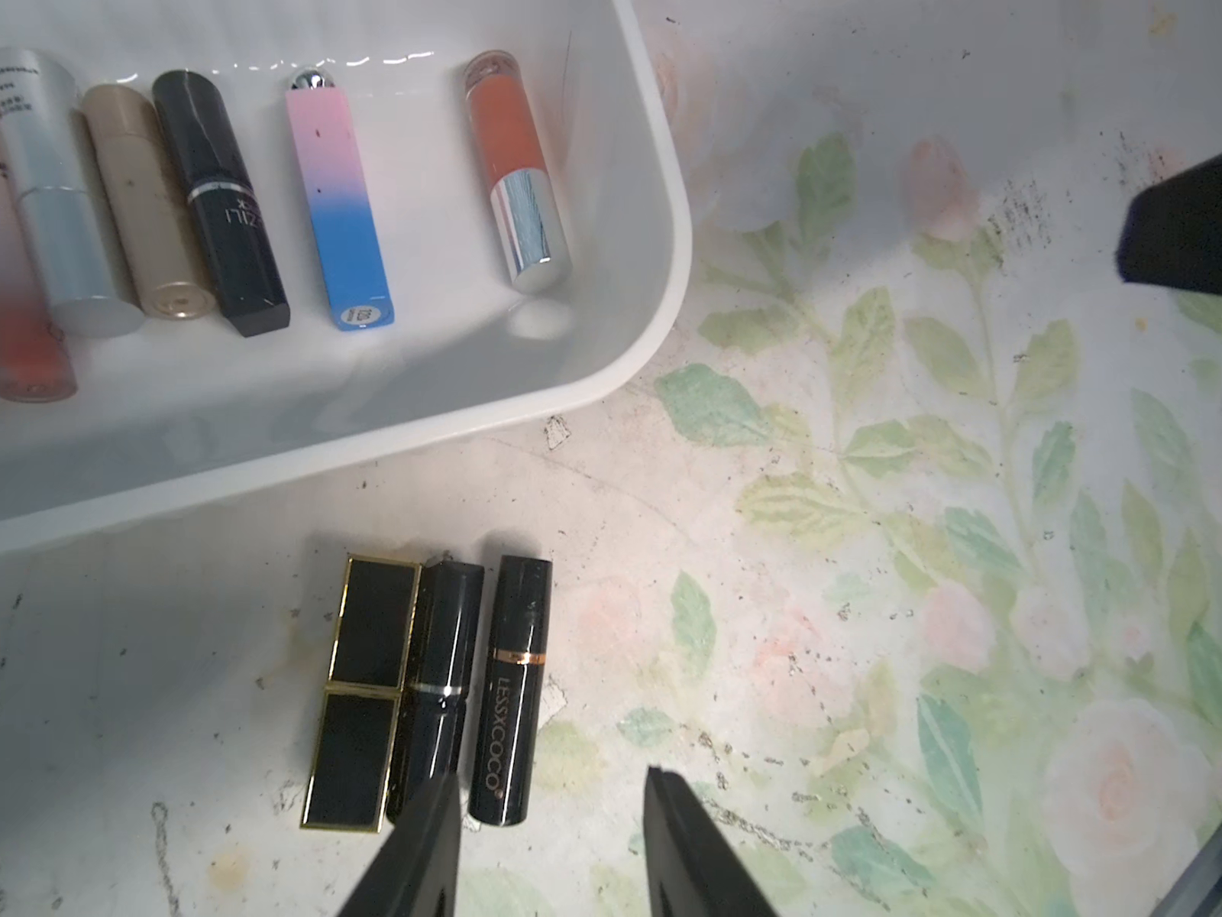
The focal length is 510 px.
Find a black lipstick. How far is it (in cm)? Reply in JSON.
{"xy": [447, 606], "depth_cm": 16.4}
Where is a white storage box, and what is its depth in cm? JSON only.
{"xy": [198, 415], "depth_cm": 17.0}
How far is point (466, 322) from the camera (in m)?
0.19
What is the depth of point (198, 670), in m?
0.16
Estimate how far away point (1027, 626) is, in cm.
22.8
